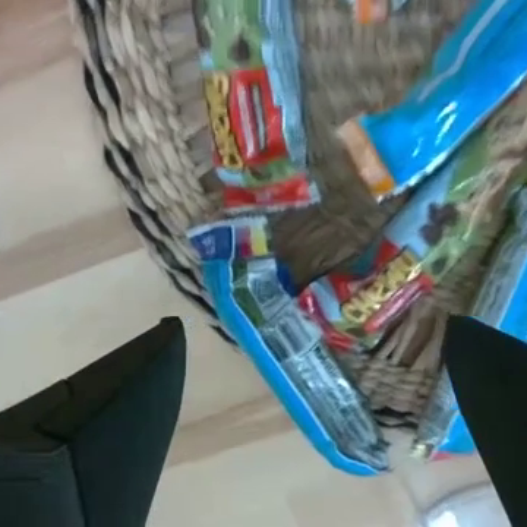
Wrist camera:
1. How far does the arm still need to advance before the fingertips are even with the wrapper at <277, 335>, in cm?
Approximately 5.6 centimeters.
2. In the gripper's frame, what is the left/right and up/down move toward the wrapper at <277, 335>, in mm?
Move the gripper 12 millimeters to the left and 30 millimeters down.
